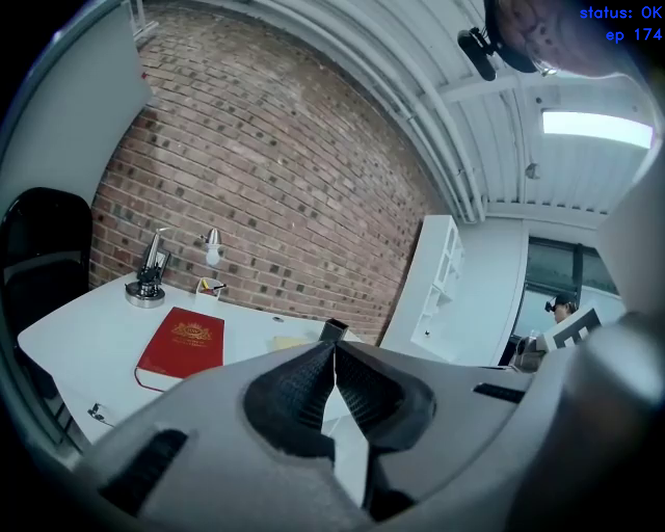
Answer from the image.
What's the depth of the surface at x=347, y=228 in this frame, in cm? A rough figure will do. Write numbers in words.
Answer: Ninety-seven centimetres
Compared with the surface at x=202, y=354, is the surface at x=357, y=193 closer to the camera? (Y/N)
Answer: N
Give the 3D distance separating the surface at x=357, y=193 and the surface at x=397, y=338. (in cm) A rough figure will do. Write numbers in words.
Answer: One hundred nineteen centimetres
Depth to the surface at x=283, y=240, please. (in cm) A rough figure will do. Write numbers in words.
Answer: Seventy-six centimetres
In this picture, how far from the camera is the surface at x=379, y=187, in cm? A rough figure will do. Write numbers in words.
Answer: One hundred seven centimetres
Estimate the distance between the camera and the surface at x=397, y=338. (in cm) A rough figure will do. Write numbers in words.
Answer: One hundred twenty-two centimetres
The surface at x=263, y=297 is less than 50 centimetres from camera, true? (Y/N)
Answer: N
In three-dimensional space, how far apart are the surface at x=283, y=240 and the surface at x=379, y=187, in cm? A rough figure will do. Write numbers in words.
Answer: Eighty centimetres
